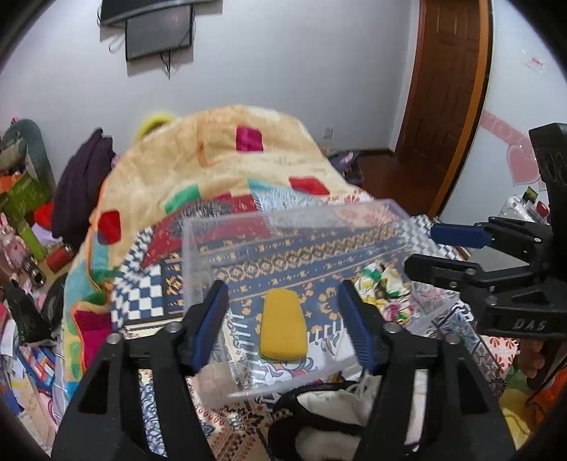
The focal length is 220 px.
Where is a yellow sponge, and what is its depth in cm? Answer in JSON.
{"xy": [282, 327], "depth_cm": 16.6}
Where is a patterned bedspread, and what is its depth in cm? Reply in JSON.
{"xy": [141, 290], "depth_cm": 20.6}
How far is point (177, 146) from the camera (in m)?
0.529
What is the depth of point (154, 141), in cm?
53.3
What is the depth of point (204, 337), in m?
0.075
